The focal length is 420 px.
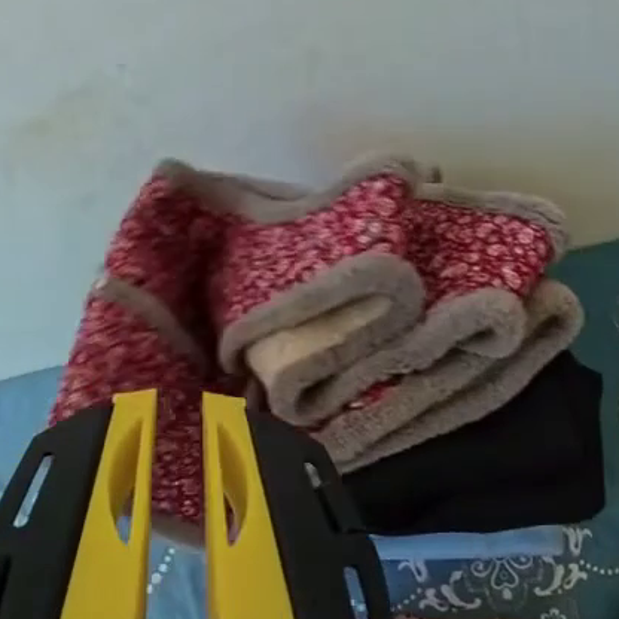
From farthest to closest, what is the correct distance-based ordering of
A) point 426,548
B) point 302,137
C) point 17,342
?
point 17,342 > point 302,137 > point 426,548

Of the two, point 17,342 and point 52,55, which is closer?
point 52,55

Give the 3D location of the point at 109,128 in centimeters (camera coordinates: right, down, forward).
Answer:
(-22.6, -23.4, 46.1)

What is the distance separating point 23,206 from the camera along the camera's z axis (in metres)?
0.50

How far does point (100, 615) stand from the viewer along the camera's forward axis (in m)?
0.05

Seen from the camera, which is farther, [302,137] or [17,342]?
[17,342]

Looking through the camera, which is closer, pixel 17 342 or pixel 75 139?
pixel 75 139

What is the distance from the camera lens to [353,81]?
47.2cm

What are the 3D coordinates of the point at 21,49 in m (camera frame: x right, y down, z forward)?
(-0.287, -0.318, 0.361)

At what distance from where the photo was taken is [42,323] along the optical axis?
2.249 feet

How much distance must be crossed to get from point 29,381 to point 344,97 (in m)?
0.84

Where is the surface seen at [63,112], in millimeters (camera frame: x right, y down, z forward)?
(-273, -256, 430)

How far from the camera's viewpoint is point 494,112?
0.51 m

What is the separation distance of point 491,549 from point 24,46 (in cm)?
73.0

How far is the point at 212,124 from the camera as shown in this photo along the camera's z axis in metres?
0.48

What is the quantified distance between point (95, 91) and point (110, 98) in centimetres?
2.0

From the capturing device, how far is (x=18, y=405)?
2.476ft

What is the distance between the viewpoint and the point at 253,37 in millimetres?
419

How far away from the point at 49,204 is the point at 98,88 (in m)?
0.19

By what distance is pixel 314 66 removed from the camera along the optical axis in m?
0.45

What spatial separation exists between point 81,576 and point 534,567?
21.62 inches

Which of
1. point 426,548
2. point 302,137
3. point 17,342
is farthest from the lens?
point 17,342

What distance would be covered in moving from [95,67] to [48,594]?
0.52 meters
